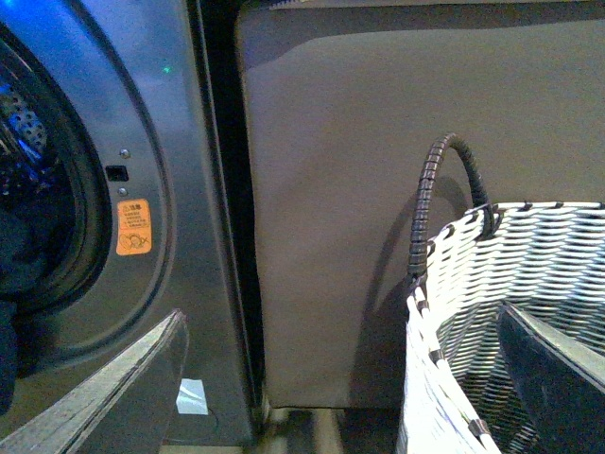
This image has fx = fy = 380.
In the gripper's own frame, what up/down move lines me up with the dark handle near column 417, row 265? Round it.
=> Shift 3 inches down.
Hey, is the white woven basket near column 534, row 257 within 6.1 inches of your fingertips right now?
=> no
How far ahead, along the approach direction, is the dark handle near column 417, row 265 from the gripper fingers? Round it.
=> Estimated 5 inches.
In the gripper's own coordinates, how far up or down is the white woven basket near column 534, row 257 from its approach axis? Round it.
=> Move the gripper 6 inches down.
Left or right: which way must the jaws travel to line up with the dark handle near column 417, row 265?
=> Right, as far as I can tell.
